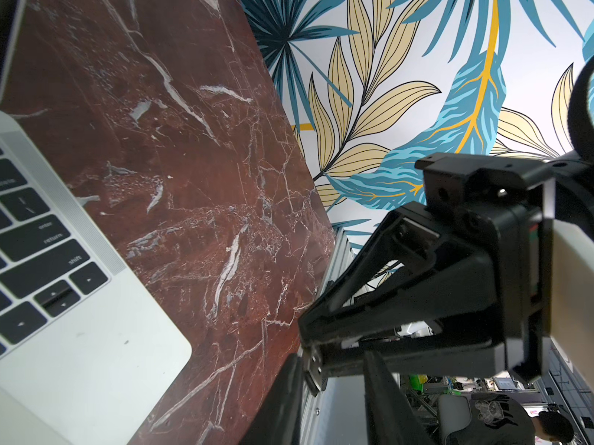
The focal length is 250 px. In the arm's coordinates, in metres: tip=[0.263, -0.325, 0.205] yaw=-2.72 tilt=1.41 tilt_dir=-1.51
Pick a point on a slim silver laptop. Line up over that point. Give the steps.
Slim silver laptop: pixel (85, 351)
Going straight down, the gripper lands at: (66, 395)
Gap right in the picture ≈ -0.003 m
Gap up in the picture ≈ 0.022 m
Picture right, in the arm's axes = (cos(yaw), sin(yaw)) = (cos(-2.72), sin(-2.72)) = (-0.912, -0.409)
Picture up, in the arm's axes = (-sin(yaw), cos(yaw)) = (0.409, -0.912)
Move = gap right × picture right + gap up × picture up = -0.003 × (-0.912, -0.409) + 0.022 × (0.409, -0.912) = (0.012, -0.019) m
Goal = tip + move = (0.263, -0.325) + (0.012, -0.019) = (0.275, -0.344) m
Length of the move = √(0.012² + (-0.019)²) = 0.022 m
Already lined up (within 0.02 m)? 0.022 ≥ 0.02, so no
